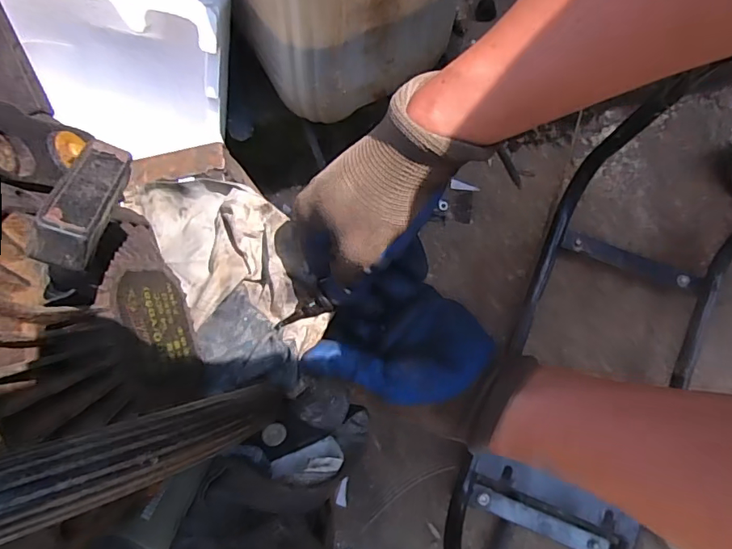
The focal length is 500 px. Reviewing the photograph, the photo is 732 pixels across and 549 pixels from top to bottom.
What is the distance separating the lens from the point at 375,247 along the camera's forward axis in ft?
0.882

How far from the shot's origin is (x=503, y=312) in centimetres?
72.9

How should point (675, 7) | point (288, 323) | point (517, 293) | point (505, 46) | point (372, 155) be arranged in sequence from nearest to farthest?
point (675, 7) → point (505, 46) → point (372, 155) → point (288, 323) → point (517, 293)

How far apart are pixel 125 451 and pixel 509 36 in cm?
22.4

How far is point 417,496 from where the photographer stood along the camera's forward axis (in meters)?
0.694

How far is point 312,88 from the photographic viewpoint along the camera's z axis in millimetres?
548

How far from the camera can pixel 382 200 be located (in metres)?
0.261

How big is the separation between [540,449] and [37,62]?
0.648 m

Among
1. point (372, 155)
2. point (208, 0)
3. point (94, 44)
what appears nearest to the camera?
point (372, 155)

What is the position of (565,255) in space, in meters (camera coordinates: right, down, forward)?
(0.296, -0.028, 0.733)

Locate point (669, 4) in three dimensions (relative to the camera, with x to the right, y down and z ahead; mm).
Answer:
(114, -101, 186)

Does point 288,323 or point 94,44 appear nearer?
point 288,323

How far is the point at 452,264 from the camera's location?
74.7cm

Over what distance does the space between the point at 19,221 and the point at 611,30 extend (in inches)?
10.77

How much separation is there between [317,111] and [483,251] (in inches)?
12.85

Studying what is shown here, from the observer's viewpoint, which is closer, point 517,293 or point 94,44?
point 94,44

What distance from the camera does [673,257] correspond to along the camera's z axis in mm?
740

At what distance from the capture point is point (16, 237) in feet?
0.756

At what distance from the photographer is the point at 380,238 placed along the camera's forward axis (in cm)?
26.7

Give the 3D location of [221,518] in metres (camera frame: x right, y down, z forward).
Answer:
(-0.089, 0.151, 0.306)

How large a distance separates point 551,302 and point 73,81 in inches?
27.27

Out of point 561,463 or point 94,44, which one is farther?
point 94,44

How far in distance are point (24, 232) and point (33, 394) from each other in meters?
0.077
